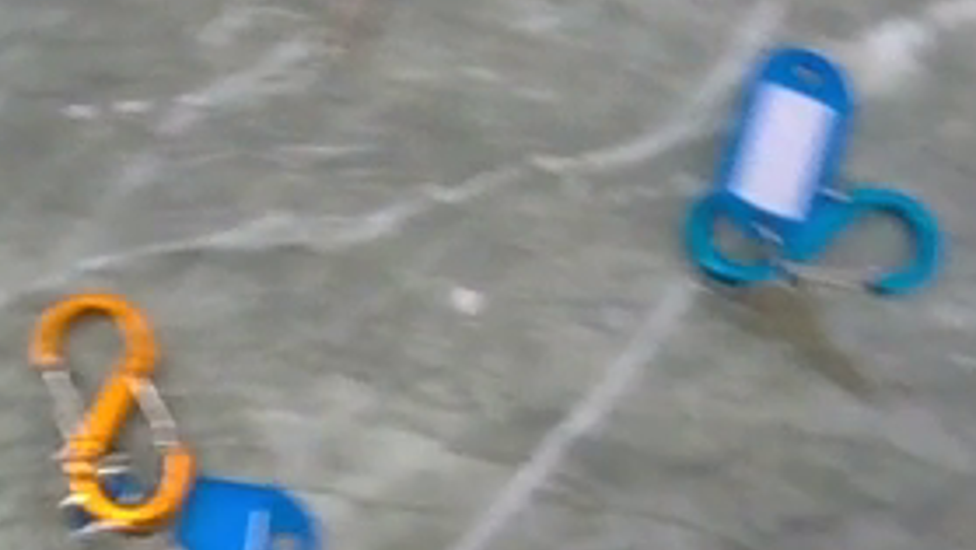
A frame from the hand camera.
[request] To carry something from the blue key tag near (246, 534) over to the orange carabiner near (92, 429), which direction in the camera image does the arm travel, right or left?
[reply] Left.
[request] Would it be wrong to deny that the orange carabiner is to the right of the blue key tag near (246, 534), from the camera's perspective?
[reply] No.
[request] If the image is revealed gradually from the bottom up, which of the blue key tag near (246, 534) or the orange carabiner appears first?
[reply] The blue key tag.
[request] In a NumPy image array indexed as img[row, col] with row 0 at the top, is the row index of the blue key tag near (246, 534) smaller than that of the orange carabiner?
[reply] No.
